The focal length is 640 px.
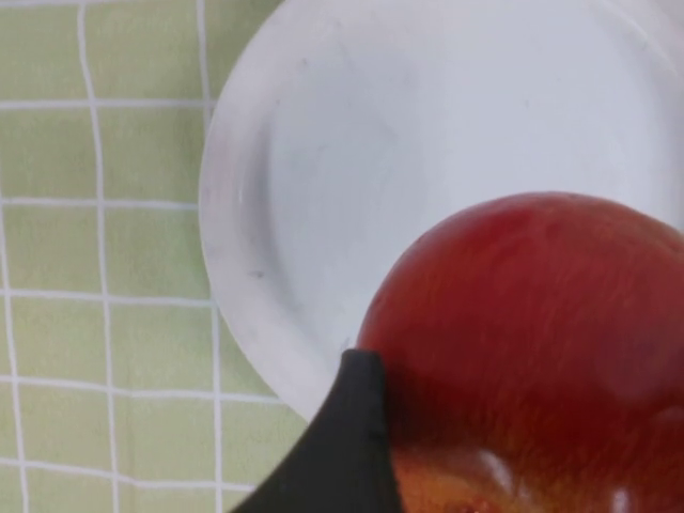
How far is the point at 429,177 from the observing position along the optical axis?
0.239 m

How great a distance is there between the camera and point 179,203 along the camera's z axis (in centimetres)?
26.6

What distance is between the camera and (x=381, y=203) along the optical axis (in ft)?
0.802

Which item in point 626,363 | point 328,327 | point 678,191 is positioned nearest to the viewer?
point 626,363

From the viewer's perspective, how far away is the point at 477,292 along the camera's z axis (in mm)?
100

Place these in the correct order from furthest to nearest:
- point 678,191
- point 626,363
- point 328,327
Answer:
1. point 328,327
2. point 678,191
3. point 626,363

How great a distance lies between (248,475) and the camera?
0.913 feet

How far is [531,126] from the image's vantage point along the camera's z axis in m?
0.228

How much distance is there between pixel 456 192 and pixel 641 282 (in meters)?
0.146

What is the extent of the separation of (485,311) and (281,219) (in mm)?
163

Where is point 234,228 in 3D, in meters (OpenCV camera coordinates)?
(-0.040, -0.014, 0.249)

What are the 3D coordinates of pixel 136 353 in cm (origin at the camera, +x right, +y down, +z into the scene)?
(-8.7, 3.8, 28.0)

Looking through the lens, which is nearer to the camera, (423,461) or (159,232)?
(423,461)

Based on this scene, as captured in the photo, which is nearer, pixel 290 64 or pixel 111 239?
pixel 290 64

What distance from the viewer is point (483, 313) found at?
0.098 meters

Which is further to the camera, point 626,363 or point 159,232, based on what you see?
point 159,232

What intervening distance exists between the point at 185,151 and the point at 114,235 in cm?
4.9

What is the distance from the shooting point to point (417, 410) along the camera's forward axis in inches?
3.95

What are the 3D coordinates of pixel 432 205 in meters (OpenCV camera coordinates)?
(0.035, -0.022, 0.240)

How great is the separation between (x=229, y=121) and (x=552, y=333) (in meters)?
0.172

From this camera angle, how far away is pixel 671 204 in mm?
221

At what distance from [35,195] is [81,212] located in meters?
0.023

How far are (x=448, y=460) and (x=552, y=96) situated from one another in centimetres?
16.5
